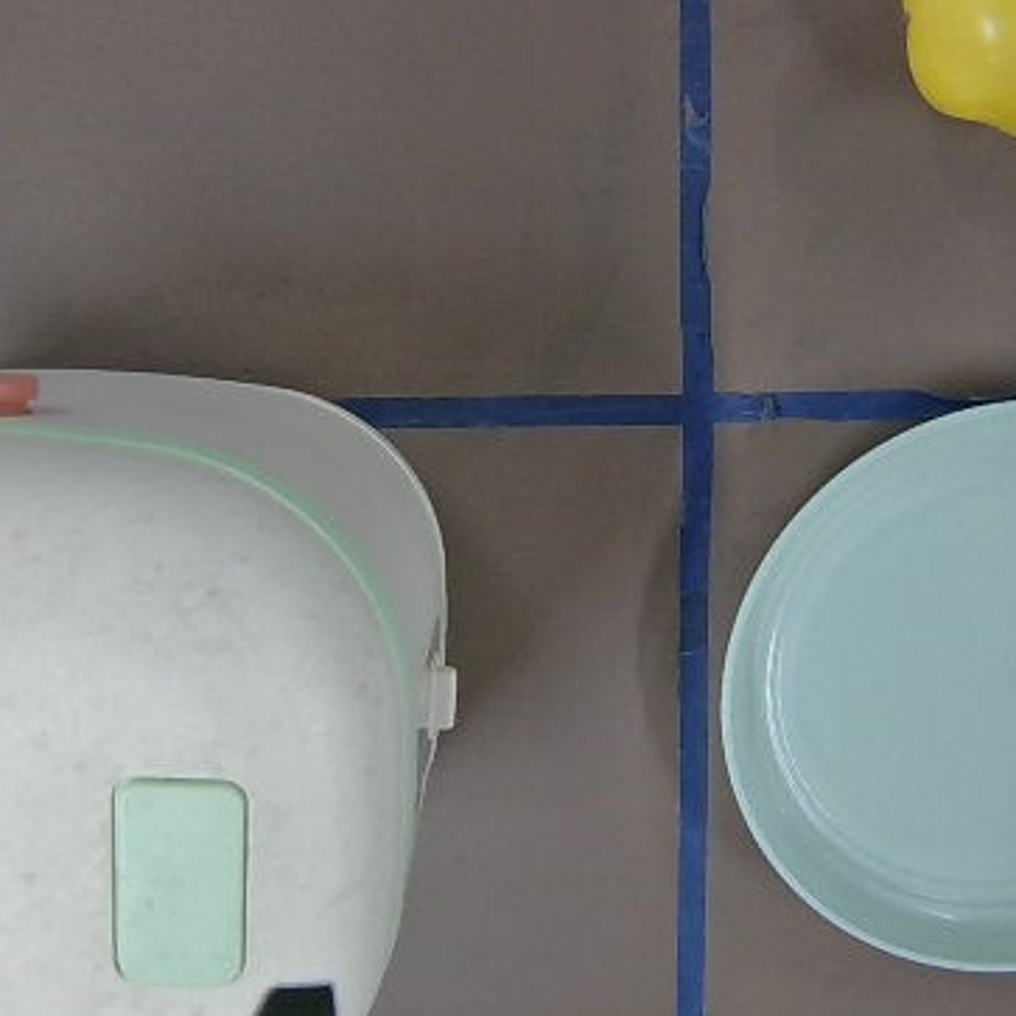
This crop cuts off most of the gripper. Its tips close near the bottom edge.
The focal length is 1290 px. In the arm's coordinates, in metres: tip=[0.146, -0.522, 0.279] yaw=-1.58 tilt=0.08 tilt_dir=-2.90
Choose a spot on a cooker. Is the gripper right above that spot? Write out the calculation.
Cooker: pixel (40, 759)
Spot straight below the gripper: (650, 564)
Offset right in the image: about -0.125 m
Offset up in the image: about 0.001 m
Image right, in the arm's axes = (cos(yaw), sin(yaw)) = (cos(-1.58), sin(-1.58)) = (-0.009, -1.000)
Image up, in the arm's axes = (-sin(yaw), cos(yaw)) = (1.000, -0.009)
Move = offset right * image right + offset up * image up = -0.125 * (-0.009, -1.000) + 0.001 * (1.000, -0.009) = (0.002, 0.125) m
New position = tip + move = (0.146, -0.522) + (0.002, 0.125) = (0.148, -0.397) m
Distance to move = sqrt(0.002^2 + 0.125^2) = 0.125 m
Lined up (within 0.02 m)? 0.125 >= 0.02, so no
